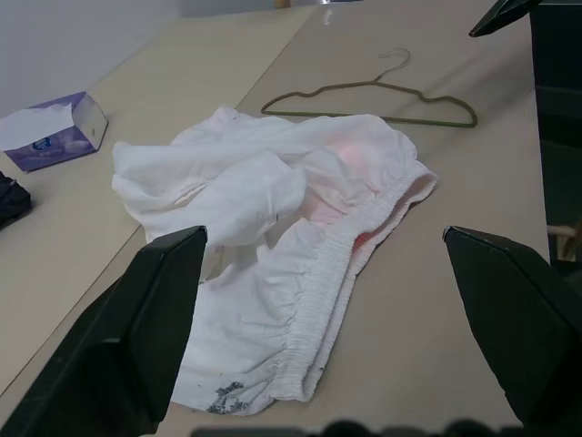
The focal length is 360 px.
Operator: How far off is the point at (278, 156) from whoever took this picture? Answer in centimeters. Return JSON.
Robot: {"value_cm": 35.3}
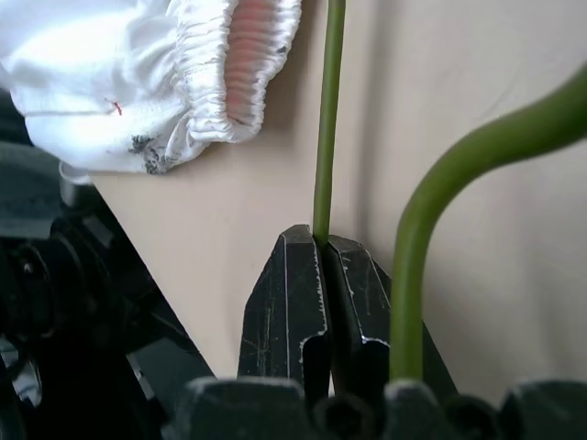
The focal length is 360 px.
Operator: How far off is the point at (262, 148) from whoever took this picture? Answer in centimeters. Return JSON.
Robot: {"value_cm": 11.0}
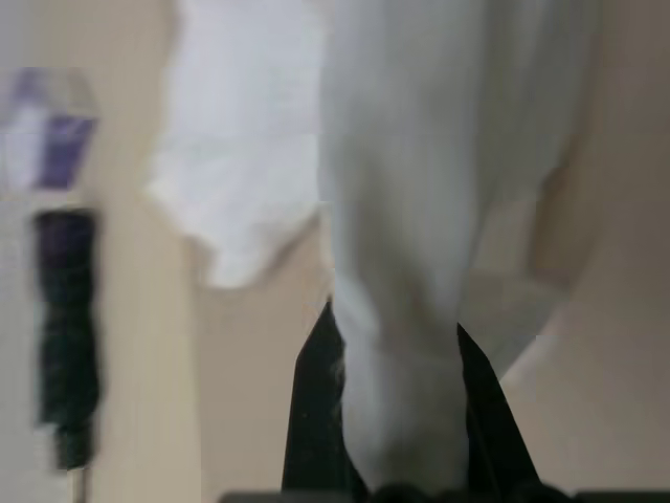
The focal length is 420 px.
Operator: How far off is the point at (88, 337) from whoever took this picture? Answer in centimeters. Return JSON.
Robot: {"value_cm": 40.4}
